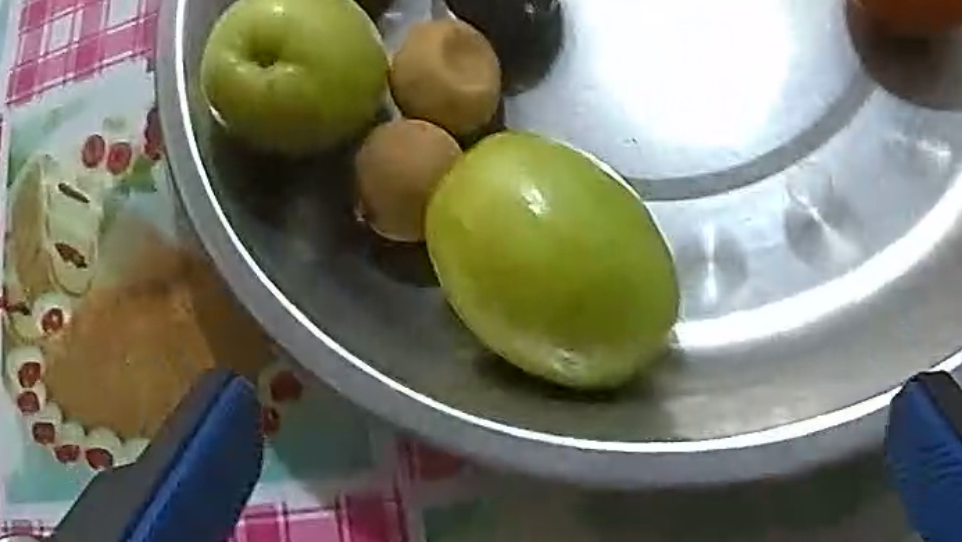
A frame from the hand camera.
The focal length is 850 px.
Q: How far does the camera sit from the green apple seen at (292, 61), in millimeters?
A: 156 millimeters
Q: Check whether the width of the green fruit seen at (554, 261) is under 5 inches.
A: yes
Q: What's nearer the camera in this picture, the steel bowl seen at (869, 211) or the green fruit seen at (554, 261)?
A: the green fruit
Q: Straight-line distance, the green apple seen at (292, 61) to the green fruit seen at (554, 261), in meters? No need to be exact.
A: 0.06 meters
